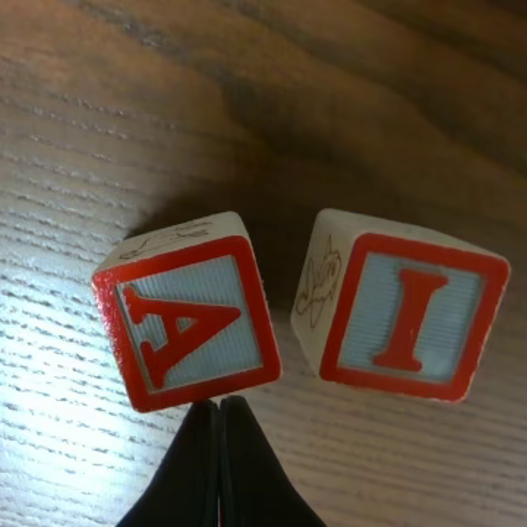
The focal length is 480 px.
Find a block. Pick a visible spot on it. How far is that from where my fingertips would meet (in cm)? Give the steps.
Where the fingertips would meet: pixel (211, 436), depth ≈ 9.5 cm
Block: pixel (400, 287), depth ≈ 8.4 cm
Ahead = object depth − fingertip depth = 8.4 − 9.5 = -1.1 cm
Right of the fingertips ≈ 3.4 cm
Down from the fingertips ≈ -3.0 cm
Total distance = √(ahead² + right² + down²) = √((-1.1)² + 3.4² + (-3.0)²) = 4.7 cm
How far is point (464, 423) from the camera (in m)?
0.125
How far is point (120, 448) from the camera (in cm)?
12.6
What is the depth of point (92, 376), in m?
0.121
